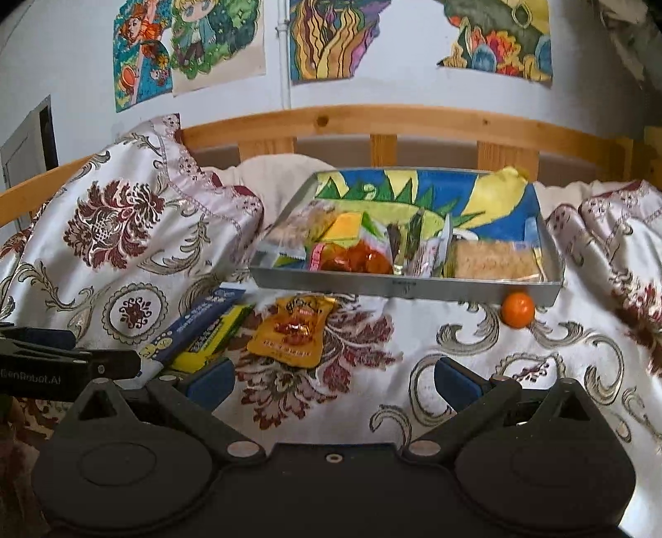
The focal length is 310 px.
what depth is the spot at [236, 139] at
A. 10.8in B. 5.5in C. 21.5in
C
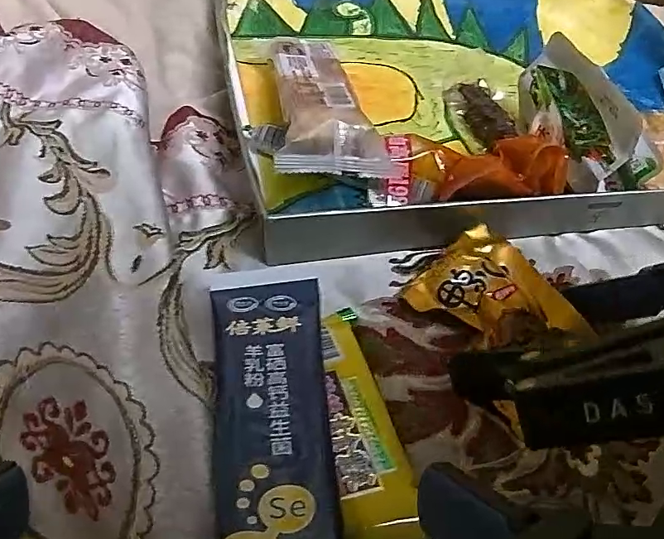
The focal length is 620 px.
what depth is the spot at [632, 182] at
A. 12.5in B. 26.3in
A
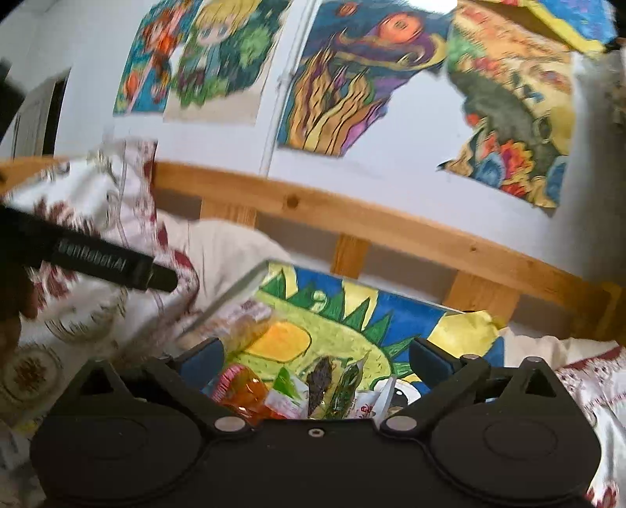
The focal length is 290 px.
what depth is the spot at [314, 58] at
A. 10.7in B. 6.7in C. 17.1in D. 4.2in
C
